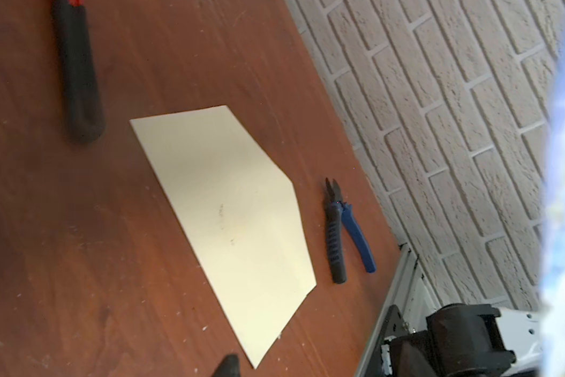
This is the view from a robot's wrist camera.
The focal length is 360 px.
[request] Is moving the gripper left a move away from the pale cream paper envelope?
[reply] no
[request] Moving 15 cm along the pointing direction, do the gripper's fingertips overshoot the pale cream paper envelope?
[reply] no
